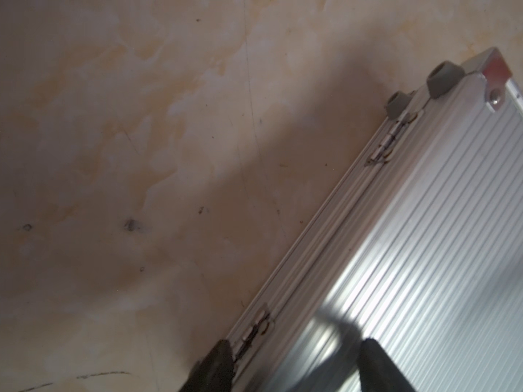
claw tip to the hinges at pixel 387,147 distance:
9.4cm.
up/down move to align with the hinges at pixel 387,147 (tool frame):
Up: 6.3cm.
